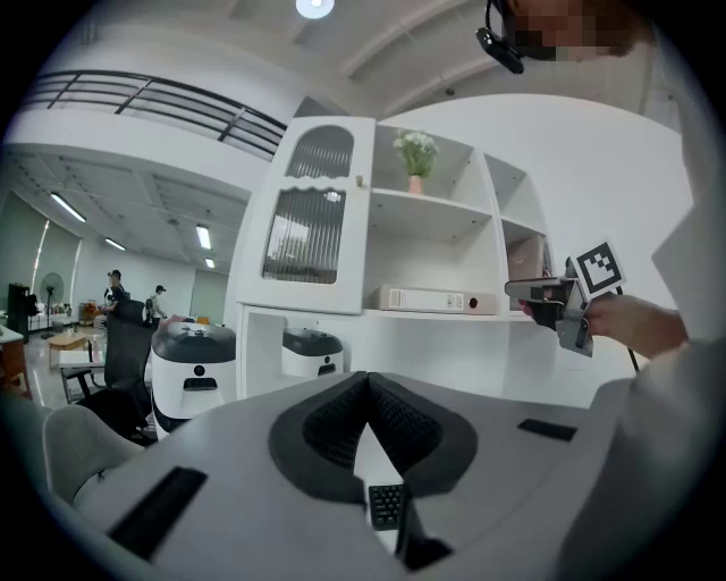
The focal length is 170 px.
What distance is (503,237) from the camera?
42.7 cm

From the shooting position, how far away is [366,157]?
1.357 ft

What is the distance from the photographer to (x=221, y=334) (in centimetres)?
78.4

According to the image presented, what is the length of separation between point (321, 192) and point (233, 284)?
5.099 feet

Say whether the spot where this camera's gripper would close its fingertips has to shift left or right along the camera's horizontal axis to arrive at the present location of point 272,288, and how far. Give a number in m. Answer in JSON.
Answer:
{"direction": "left", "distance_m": 0.214}

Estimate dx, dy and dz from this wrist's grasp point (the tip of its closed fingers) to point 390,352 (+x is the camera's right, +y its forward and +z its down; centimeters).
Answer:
(15.3, 91.2, 34.6)

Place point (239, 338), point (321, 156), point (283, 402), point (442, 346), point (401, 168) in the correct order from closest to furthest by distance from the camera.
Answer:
point (283, 402)
point (239, 338)
point (321, 156)
point (401, 168)
point (442, 346)

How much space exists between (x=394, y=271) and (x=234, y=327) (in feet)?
5.343

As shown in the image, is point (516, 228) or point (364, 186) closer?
point (364, 186)

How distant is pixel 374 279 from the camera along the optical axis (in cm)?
62.8

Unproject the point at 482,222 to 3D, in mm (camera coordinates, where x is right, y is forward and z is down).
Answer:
(389, 481, -216)

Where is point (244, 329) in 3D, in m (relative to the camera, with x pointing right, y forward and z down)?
(-0.288, 0.354, 0.099)

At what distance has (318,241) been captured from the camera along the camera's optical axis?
1.248ft

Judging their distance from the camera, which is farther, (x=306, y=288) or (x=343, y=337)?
(x=343, y=337)

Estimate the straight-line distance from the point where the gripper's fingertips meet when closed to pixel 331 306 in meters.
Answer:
0.259

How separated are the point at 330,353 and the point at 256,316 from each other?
34.94 inches

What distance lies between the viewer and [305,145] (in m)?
0.417

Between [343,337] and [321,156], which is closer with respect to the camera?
[321,156]

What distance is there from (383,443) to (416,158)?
2.201 ft

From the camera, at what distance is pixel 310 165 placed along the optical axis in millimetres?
407

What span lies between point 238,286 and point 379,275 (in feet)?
1.481

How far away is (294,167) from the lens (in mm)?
403

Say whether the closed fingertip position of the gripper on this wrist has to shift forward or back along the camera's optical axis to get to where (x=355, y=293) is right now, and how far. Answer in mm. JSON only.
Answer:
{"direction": "forward", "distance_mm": 254}

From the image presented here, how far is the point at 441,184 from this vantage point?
69.9cm

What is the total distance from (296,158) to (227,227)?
299.9 cm

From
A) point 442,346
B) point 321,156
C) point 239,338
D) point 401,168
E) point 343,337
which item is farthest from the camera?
point 343,337

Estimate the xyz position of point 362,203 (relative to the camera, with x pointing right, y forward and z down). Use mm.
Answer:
(-6, 392, -207)
